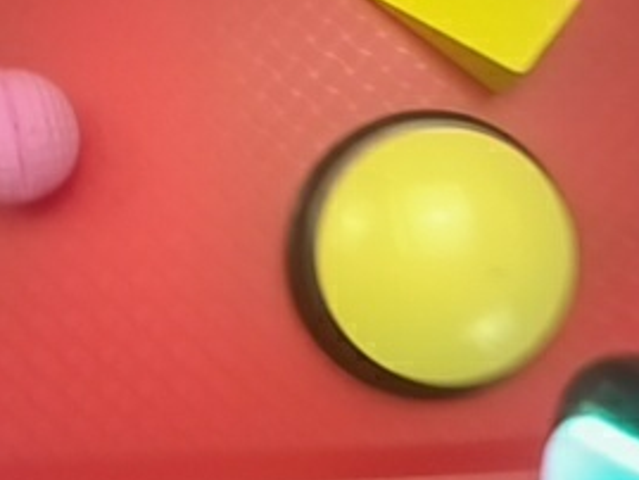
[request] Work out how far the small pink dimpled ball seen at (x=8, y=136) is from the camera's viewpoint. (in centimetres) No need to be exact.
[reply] 25 centimetres, roughly.
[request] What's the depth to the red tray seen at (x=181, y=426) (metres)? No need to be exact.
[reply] About 0.27 metres.
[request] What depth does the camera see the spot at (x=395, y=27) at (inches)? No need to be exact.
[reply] 11 inches from the camera.
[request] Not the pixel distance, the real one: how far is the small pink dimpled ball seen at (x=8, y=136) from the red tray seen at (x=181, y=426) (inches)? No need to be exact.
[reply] That's roughly 5 inches.
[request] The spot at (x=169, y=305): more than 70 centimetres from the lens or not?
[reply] No.
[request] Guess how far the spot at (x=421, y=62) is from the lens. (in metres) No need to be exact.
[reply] Around 0.28 metres.
